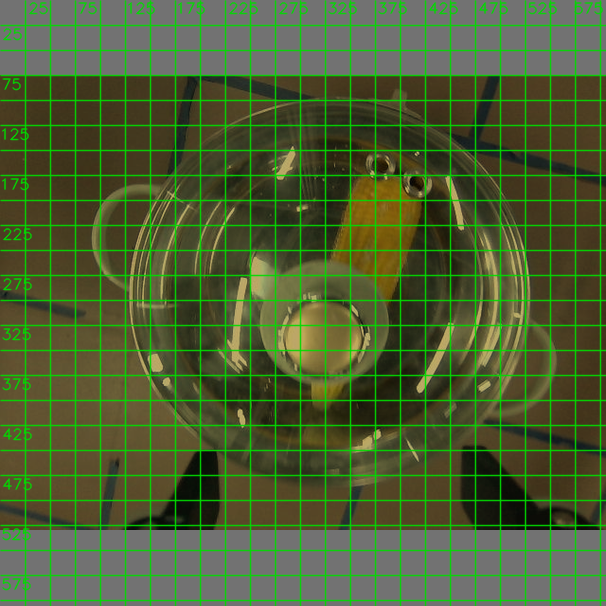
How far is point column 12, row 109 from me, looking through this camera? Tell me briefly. Close to 15.2 inches.
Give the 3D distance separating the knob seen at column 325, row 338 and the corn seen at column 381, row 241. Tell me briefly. Close to 4.7 inches.
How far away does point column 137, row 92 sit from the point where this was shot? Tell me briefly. Close to 14.9 inches.
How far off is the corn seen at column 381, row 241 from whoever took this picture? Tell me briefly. Estimated at 11.8 inches.
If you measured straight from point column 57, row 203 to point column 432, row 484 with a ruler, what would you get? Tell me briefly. Estimated: 17.5 inches.
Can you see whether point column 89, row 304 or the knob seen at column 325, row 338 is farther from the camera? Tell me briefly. That would be point column 89, row 304.
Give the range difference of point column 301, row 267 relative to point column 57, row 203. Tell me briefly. My estimate is -6.9 inches.
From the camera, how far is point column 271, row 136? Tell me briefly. Looks like 10.2 inches.
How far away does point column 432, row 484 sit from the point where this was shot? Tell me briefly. 17.2 inches.
